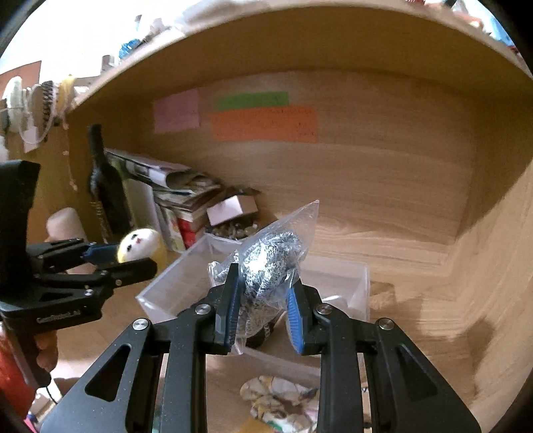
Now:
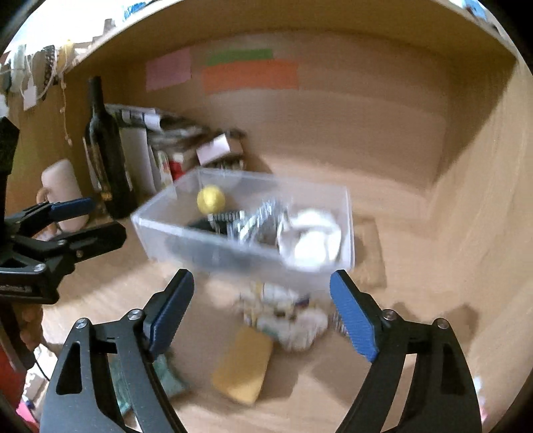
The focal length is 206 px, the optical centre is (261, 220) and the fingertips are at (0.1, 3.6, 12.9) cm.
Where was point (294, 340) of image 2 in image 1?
[298, 429]
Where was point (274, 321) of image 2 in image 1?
[279, 419]
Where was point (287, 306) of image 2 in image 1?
[294, 399]
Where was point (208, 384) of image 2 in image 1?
out of view
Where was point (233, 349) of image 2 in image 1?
[239, 430]
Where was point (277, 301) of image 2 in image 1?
[285, 393]
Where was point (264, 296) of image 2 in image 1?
[271, 388]
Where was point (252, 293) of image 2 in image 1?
[260, 384]
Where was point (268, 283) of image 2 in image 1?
[277, 378]
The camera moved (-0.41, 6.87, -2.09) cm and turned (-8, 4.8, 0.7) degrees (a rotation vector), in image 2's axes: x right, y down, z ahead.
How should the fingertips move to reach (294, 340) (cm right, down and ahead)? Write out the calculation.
In image 1: (298, 429)
Lens distortion: too large to triangulate
Depth by eye ≈ 16.6 cm
Right of the camera ≈ 3.1 cm
Down from the camera ≈ 11.1 cm
From the fingertips = (right, down, depth) - fingertips = (3.1, 11.1, 16.6) - (0.1, 3.6, 12.9) = (3.0, 7.5, 3.7) cm
Between the fingers? no
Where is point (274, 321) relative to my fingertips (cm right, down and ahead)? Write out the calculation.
In image 1: (279, 419)
Lens distortion: too large to triangulate
Depth by eye ≈ 17.3 cm
Right of the camera ≈ 1.1 cm
Down from the camera ≈ 9.4 cm
From the fingertips = (right, down, depth) - fingertips = (1.1, 9.4, 17.3) - (0.1, 3.6, 12.9) = (1.0, 5.8, 4.4) cm
Between the fingers? no
